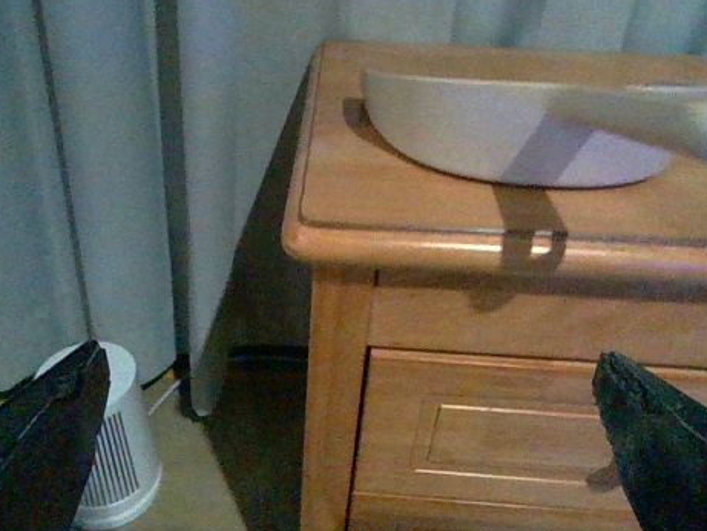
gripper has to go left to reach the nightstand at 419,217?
no
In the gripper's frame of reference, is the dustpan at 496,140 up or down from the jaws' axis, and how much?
down: 2.0 inches
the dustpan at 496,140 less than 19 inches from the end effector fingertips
yes
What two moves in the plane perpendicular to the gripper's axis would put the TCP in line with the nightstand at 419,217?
right: 2.3 inches / down: 3.4 inches
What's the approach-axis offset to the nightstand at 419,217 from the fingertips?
approx. 8.5 inches
